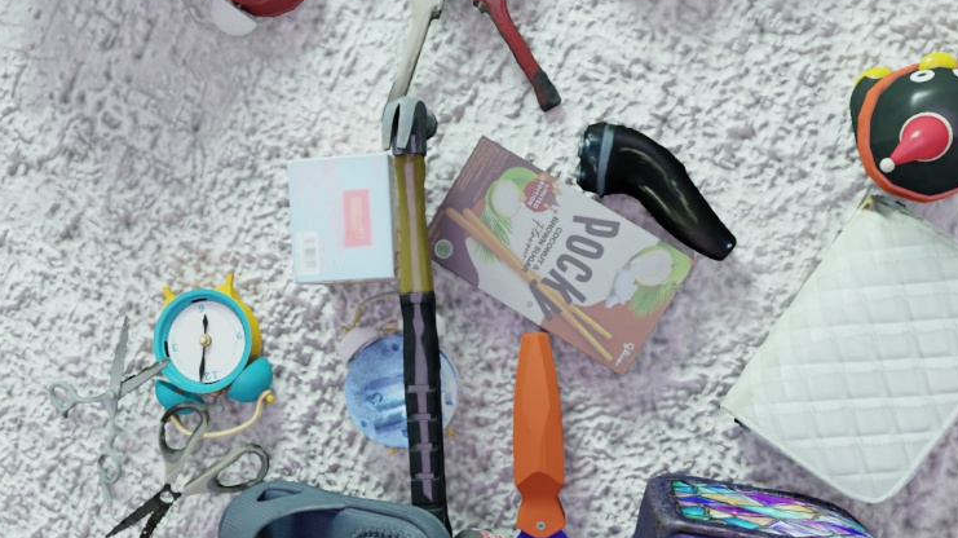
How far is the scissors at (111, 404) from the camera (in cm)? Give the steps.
Edges: (125, 316), (106, 502)
Physical size parallel to the image plane: about 15.4 cm
Apparent size = sqrt((125 - 106)^2 + (502 - 316)^2) = 187 px
Focal length: about 1190 px
Depth = focal length * physical size / apparent size = 1190 * 15.4 / 187 = 98.0 cm
